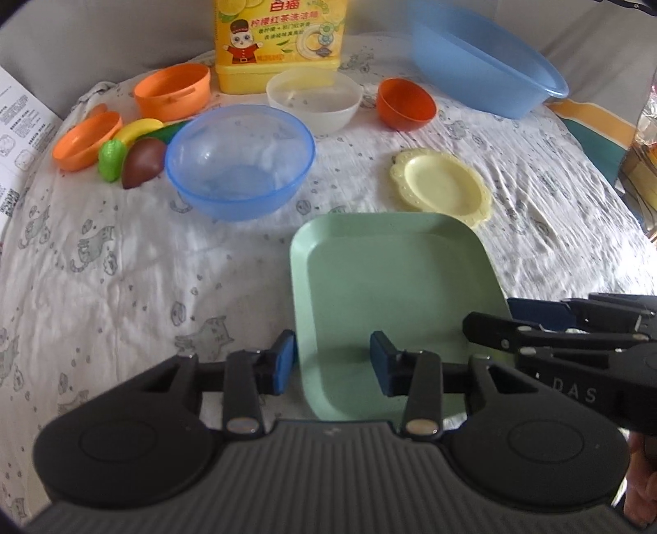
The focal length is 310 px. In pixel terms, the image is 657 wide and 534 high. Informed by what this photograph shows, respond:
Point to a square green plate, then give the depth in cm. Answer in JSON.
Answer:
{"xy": [390, 284], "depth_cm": 18.6}

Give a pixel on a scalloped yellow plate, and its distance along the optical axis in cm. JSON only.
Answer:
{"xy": [444, 185], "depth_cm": 25.9}

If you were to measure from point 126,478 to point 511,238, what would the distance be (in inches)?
11.37

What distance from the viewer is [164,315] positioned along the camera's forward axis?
0.169 metres

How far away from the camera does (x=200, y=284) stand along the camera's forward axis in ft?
0.601

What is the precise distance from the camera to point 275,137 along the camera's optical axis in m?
0.237

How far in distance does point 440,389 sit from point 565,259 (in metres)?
0.253

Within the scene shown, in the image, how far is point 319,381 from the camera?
0.152 meters

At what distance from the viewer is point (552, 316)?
154 millimetres

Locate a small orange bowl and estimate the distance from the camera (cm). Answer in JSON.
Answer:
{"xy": [405, 103], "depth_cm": 29.4}

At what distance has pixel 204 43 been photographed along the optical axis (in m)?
0.347

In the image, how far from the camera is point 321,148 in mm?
262

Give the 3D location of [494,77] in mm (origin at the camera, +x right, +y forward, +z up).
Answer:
(199, 282, 227)

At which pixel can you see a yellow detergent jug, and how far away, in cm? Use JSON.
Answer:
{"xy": [279, 41], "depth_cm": 26.1}

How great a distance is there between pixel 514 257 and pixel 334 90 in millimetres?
254

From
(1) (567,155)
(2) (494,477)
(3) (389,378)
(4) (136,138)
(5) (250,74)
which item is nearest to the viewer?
(2) (494,477)

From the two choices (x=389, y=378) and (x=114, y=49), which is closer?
(x=389, y=378)

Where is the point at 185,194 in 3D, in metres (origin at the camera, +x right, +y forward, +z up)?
(-0.089, 0.168, 0.042)

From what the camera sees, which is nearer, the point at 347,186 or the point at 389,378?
the point at 389,378

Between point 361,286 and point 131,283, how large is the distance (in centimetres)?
15.6

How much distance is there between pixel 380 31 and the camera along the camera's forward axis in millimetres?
388

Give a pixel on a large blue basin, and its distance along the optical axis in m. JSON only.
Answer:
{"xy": [485, 58], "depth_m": 0.256}

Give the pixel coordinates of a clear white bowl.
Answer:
(314, 99)
